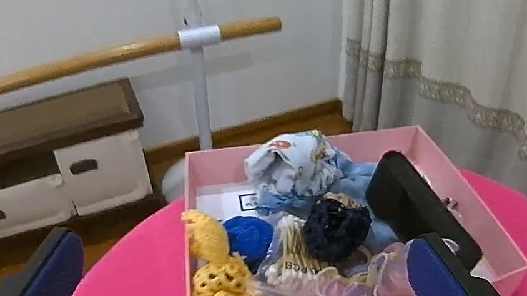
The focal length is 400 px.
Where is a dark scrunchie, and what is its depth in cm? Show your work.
Position in the image: (336, 228)
Edges: (323, 262), (346, 202)
Size in the image = √((346 − 323)² + (262 − 202)²) = 64 px
Real size ≈ 5.1 cm
Distance = focal length × real size / size in the image = 400 × 5.1 / 64 = 31.9 cm
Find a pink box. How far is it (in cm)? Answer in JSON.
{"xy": [501, 230], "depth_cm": 28.3}
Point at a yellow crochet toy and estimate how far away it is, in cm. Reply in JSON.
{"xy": [223, 290], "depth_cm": 26.7}
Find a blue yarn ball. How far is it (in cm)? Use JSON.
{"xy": [248, 235], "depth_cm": 30.9}
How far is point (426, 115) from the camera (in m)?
1.43
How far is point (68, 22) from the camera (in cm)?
140.0
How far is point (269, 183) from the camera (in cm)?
38.0
